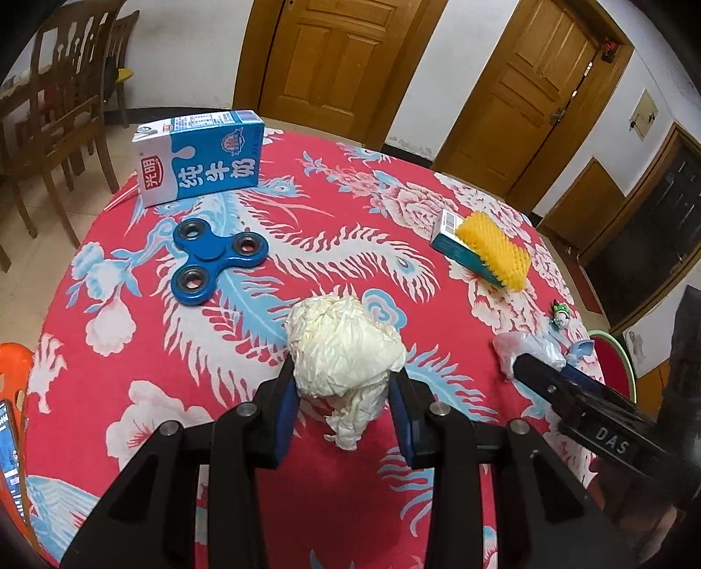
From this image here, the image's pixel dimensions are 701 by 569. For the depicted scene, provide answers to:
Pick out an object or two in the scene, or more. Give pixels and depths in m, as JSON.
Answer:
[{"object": "crumpled cream paper ball", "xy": [344, 348], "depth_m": 0.093}, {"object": "blue fidget spinner", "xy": [215, 256], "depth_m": 0.155}, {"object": "red flowered tablecloth", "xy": [307, 504], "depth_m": 0.100}, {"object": "blue milk carton", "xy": [202, 158], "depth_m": 0.172}]

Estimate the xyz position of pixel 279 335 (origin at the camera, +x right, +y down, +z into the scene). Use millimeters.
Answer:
(-39, 26, 150)

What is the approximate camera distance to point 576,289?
158.7 cm

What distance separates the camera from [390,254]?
0.22 m

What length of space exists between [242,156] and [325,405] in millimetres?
197

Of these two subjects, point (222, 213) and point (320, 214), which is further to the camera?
point (320, 214)

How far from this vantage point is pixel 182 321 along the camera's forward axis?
0.14 m

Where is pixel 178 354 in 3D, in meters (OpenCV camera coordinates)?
(-0.092, 0.035, 0.124)

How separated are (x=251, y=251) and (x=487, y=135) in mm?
2062

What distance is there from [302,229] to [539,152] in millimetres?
2324

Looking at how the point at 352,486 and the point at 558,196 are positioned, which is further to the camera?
the point at 558,196

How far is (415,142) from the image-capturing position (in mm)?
1481

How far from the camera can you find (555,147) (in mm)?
1388

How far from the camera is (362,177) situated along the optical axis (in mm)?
285

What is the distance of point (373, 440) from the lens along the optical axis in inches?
5.07

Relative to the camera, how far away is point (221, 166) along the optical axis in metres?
0.19

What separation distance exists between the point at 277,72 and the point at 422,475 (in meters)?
2.01

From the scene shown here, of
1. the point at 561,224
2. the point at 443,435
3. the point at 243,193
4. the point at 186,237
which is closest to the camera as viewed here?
the point at 443,435
